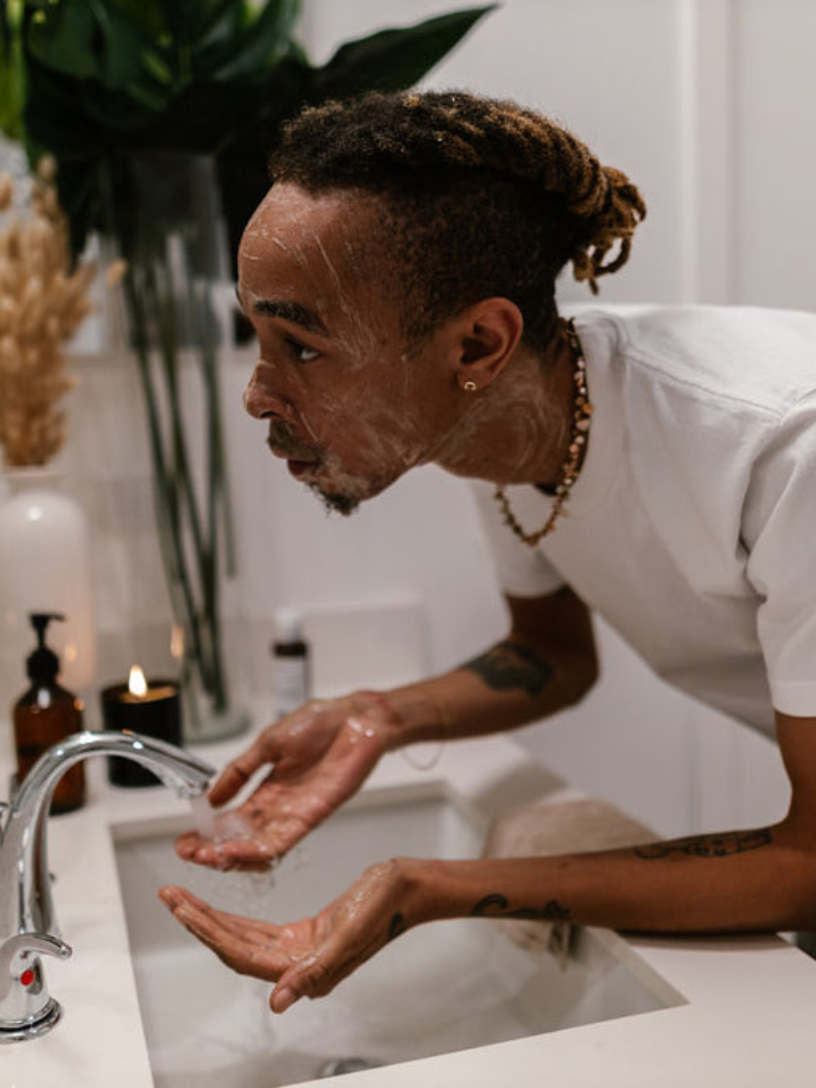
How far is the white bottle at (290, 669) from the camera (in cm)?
130.2
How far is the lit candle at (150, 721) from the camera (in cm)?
114.3
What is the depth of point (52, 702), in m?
1.081
